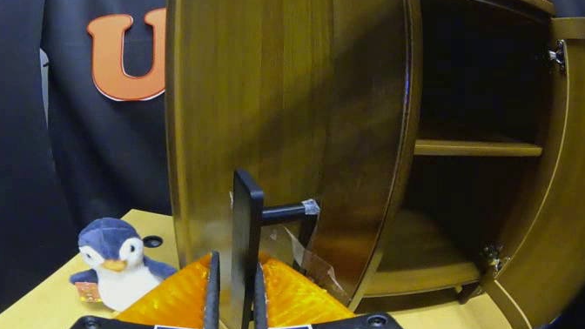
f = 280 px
I want to know how far the surface at (366, 138) is from the camera. (Unit: inches) No need to be exact. Number only.
Answer:
5
Can you tell me whether the surface at (340, 321) or the surface at (131, 8) is closer to the camera?
Answer:
surface at (340, 321)
Work out how far the surface at (194, 251) is from the camera's viewpoint. (Unit: inches) No need to be exact. Number only.
Answer:
13
Tell me how far into the scene the surface at (41, 22) sits, measured from the camera. (Unit: inches) No need to be exact. Number only.
Answer:
17
So is the surface at (113, 134) further from the camera than 20 inches, would you say?
Answer:
yes
Compute the depth of the surface at (71, 263) in camera coordinates. (Unit: inches) No need to be exact. Number only.
Answer:
16
Measure the surface at (366, 138) to the surface at (71, 263), straight line. (Unit: inches) No need to be exact. Number only.
Answer:
25
